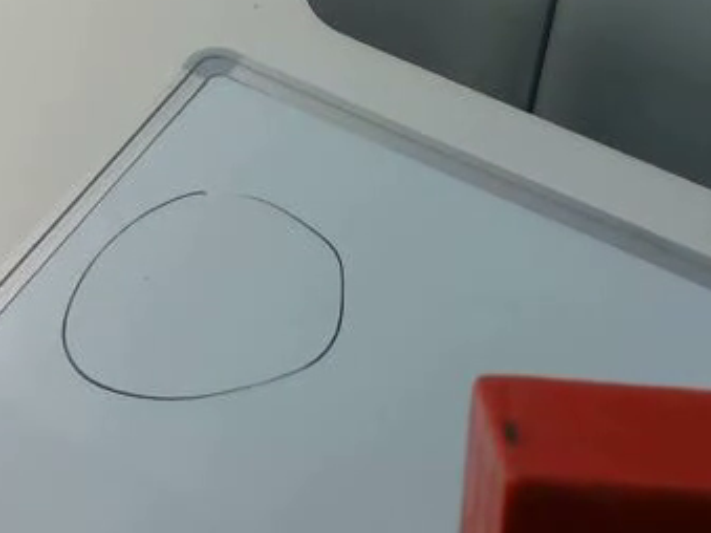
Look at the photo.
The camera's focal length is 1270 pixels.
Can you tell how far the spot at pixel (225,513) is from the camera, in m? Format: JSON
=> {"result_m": 0.538}
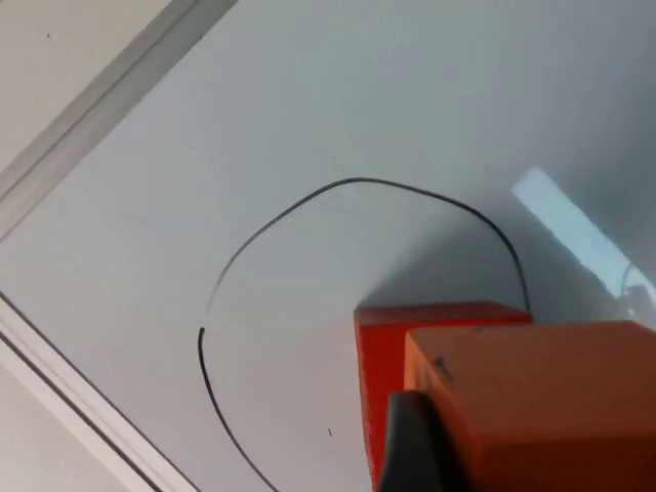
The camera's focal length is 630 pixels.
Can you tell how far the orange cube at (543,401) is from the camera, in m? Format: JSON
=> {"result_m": 0.102}
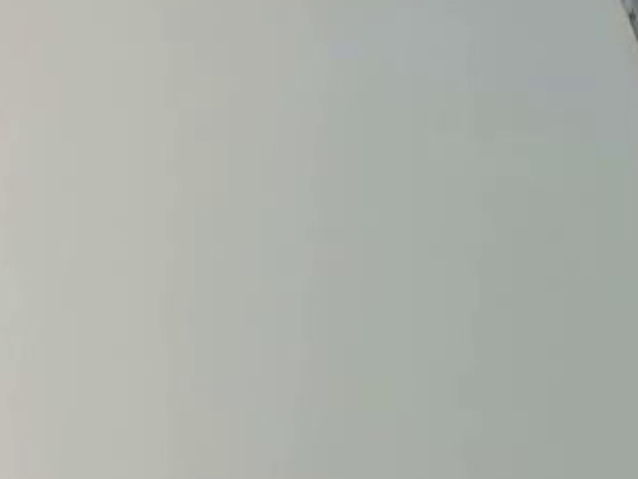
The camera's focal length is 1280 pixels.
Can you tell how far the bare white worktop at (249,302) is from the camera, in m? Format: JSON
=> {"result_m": 0.544}
